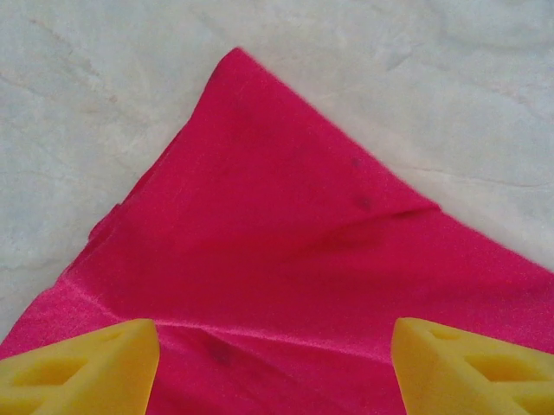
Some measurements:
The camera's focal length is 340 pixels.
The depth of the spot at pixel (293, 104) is 6 inches.
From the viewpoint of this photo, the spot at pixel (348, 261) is 7 inches away.
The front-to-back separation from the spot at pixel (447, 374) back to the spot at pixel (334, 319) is 4 inches.
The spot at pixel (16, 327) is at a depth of 7 inches.
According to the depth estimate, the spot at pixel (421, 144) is 6 inches from the camera.
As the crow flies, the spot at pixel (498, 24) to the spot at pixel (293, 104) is 4 inches.
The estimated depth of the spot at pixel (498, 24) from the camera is 6 inches.
